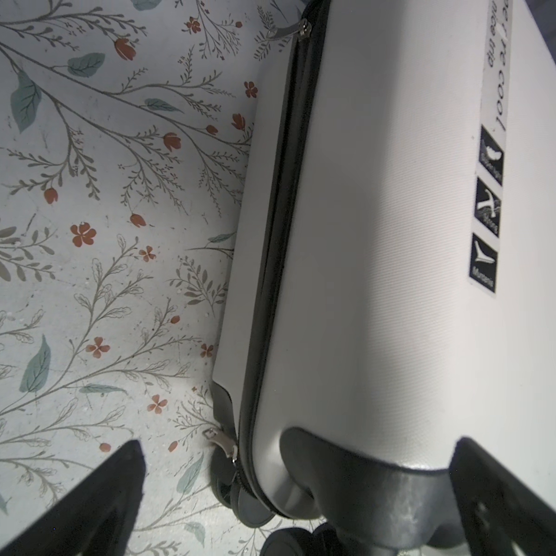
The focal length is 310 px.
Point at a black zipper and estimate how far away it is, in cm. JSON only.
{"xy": [304, 64], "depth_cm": 18.0}
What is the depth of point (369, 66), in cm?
14.0
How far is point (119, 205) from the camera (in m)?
0.25
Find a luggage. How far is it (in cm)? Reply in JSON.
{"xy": [409, 319], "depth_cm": 12.0}
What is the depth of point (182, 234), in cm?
27.6
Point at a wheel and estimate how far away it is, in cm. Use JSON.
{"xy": [249, 510], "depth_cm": 25.1}
